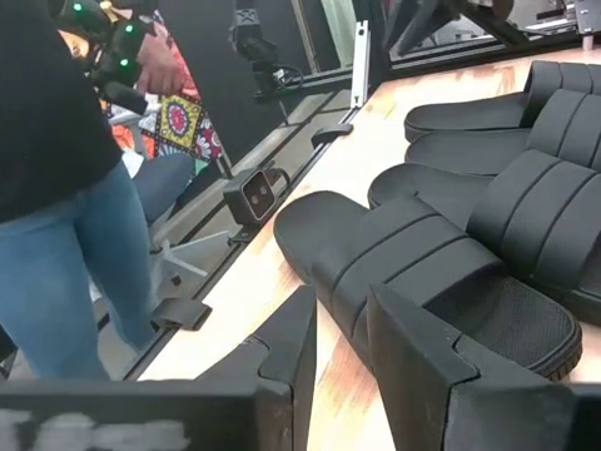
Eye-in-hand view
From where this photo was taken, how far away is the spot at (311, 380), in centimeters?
Looks like 8.1 cm.
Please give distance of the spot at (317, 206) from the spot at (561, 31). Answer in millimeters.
It comes to 498 mm.
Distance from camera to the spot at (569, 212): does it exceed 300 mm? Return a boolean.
False
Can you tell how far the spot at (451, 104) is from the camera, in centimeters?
48.0 cm, roughly.
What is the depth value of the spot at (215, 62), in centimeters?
It's roughly 265.8 cm from the lens.
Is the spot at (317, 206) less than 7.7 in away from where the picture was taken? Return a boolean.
False
